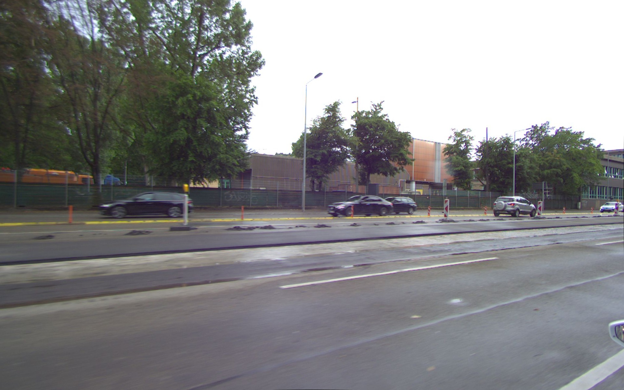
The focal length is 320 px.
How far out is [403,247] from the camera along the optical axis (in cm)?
892

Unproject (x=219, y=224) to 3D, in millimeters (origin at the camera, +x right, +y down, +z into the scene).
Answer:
(-3824, 1032, 12937)

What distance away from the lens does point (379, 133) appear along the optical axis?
1279 inches

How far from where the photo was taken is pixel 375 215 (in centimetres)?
1956

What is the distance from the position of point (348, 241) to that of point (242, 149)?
677 inches

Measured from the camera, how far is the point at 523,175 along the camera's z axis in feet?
160

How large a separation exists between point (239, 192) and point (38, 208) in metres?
12.8

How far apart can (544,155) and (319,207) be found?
43373 millimetres

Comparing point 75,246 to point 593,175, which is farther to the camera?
point 593,175

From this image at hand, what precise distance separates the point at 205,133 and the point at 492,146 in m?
39.7

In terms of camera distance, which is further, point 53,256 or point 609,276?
point 53,256

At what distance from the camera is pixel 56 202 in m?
22.3

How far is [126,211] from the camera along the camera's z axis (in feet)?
55.6

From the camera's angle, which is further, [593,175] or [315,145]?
[593,175]

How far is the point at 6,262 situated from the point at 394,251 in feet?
27.2

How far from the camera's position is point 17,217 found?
14.2 meters

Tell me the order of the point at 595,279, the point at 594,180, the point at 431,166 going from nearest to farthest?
the point at 595,279
the point at 594,180
the point at 431,166

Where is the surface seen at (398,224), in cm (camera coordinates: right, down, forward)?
(373, 115, 1423)

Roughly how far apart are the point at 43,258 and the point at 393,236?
9.58m

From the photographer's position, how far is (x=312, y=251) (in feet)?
27.4

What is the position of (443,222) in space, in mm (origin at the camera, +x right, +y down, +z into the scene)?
(6382, 1171, 15787)

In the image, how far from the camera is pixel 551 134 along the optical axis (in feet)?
169

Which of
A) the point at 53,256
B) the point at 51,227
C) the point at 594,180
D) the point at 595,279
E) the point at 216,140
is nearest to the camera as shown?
the point at 595,279
